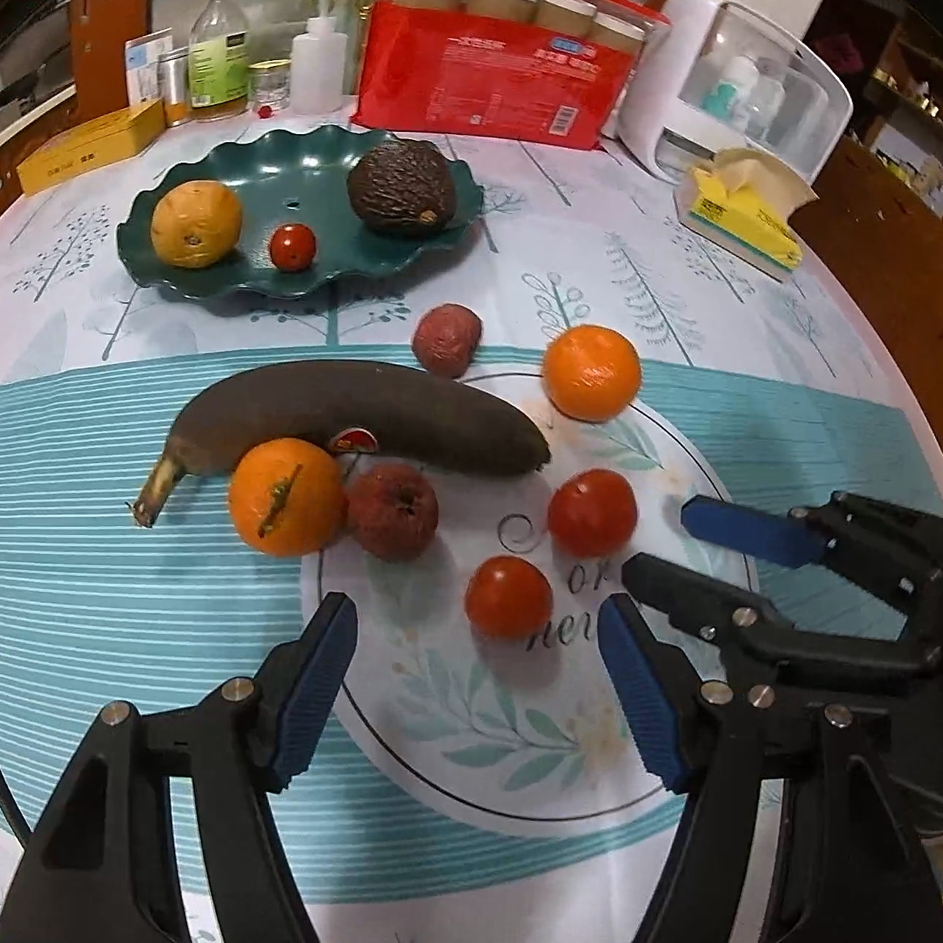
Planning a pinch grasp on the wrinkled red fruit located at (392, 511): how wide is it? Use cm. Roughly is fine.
3 cm
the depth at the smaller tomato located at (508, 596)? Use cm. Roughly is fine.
14 cm
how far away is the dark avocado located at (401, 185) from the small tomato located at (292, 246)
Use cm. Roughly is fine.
6 cm
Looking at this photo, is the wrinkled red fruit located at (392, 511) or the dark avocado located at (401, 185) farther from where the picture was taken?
The dark avocado
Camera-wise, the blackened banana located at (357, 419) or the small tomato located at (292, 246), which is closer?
The blackened banana
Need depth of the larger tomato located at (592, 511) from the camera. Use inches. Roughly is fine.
6 in
